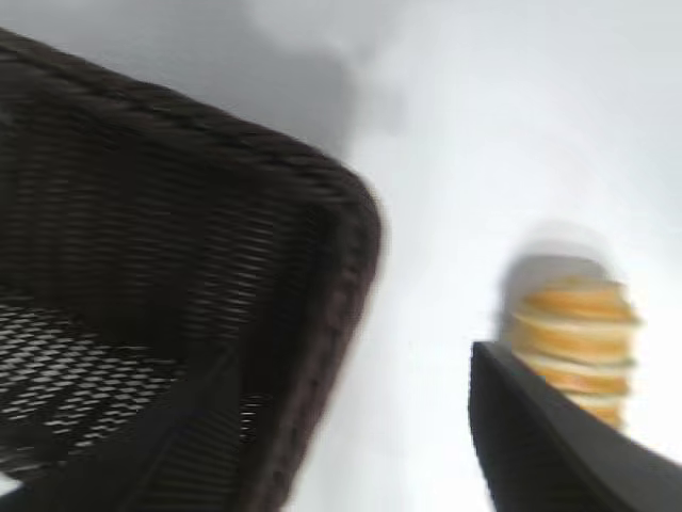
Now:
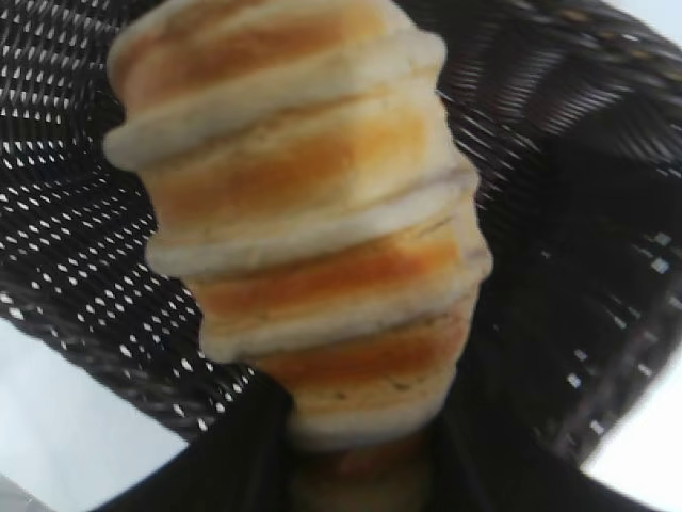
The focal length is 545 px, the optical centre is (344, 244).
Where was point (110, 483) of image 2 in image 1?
out of view
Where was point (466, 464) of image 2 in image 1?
on the gripper
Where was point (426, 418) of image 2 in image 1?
moved
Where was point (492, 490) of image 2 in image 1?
on the gripper
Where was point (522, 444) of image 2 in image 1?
on the gripper
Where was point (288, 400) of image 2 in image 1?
on the gripper
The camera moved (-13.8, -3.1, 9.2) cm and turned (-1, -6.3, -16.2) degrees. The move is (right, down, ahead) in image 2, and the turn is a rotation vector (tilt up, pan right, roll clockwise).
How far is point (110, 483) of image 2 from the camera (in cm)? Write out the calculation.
In image 1: out of view, so can't triangulate
Depth ≈ 26.9 cm
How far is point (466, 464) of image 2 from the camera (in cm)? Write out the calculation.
In image 1: it moves with the camera, so can't triangulate
Depth ≈ 7.5 cm
